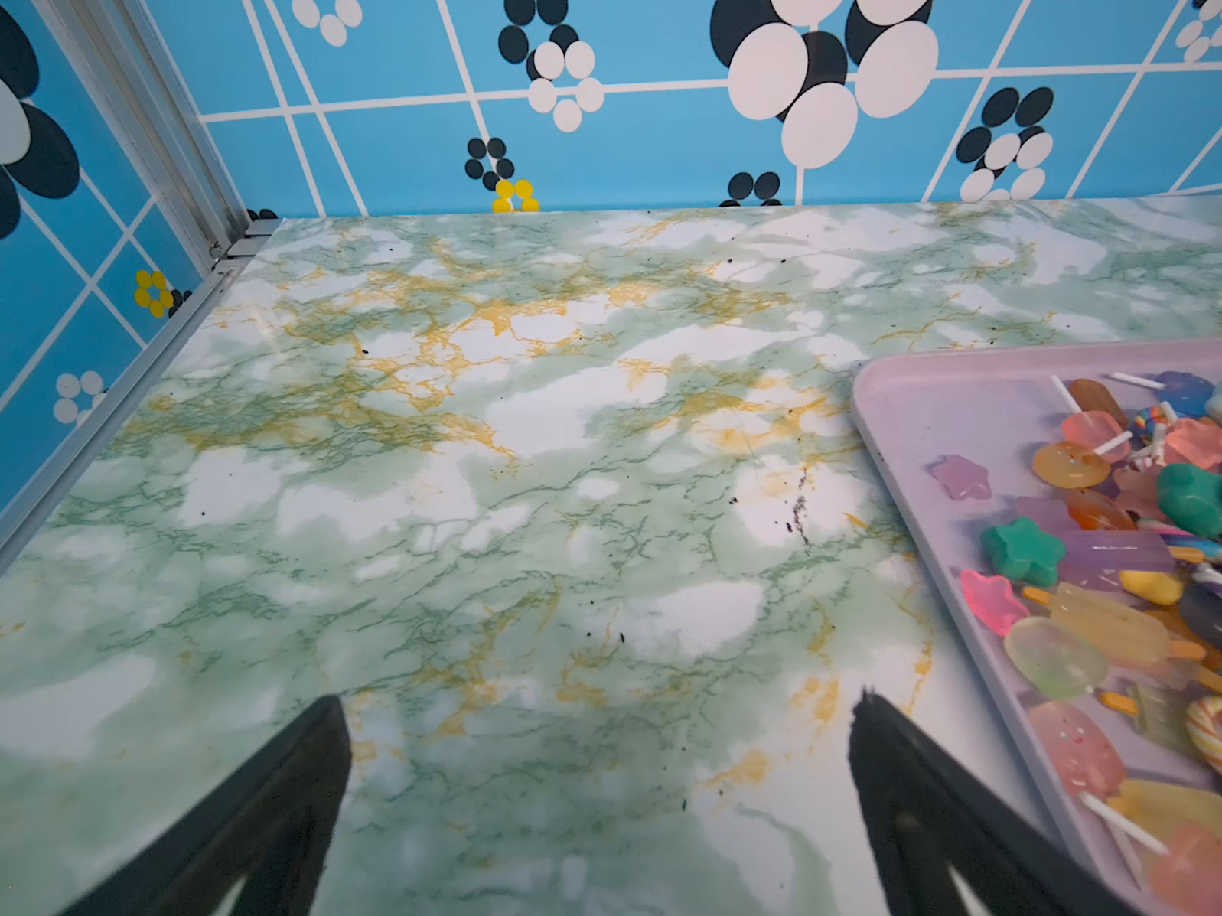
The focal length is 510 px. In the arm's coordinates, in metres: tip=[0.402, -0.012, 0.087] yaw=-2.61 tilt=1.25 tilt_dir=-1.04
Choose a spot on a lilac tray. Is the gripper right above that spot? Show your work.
Lilac tray: at (1009, 409)
Going straight down, the gripper lands at: (592, 815)
Offset right in the picture ≈ 0.201 m
Offset up in the picture ≈ 0.149 m
Picture right, in the arm's axes = (cos(yaw), sin(yaw)) = (cos(-2.61), sin(-2.61)) = (-0.862, -0.507)
Picture up, in the arm's axes = (-sin(yaw), cos(yaw)) = (0.507, -0.862)
Move = offset right × picture right + offset up × picture up = 0.201 × (-0.862, -0.507) + 0.149 × (0.507, -0.862) = (-0.098, -0.230) m
Goal = tip + move = (0.402, -0.012) + (-0.098, -0.230) = (0.304, -0.242) m
Distance to move = √((-0.098)² + (-0.230)²) = 0.250 m
Lined up (within 0.02 m)? 0.250 ≥ 0.02, so no
